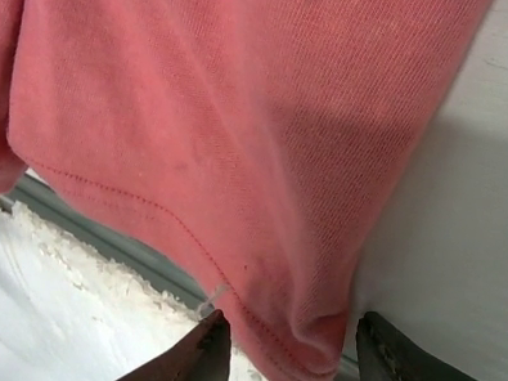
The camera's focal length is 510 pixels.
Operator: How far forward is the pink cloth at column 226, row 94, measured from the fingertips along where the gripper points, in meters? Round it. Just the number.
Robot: 0.03
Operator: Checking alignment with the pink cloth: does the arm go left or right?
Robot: left
